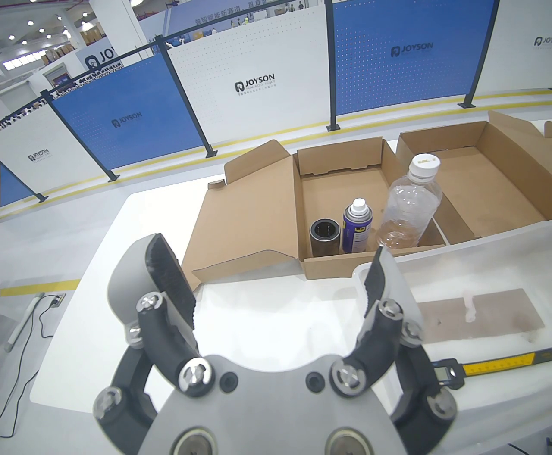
camera to point <190, 148> distance pls
Answer: 2.538 meters
Checking: how far is point <495, 230> from my camera right now?
Answer: 0.348 meters
Tell me the distance from the viewpoint to point <293, 102>.
Answer: 2.162 meters
depth from camera for point <272, 274>
Answer: 0.396 meters
Do you think point <139, 182> or point <318, 380> is closer to the camera?
Answer: point <318, 380>
What's the straight distance from point <272, 274> over to point <139, 182>?
Answer: 2.786 meters
Next, the distance between point <318, 380> and point <495, 230>.
Answer: 0.489 meters
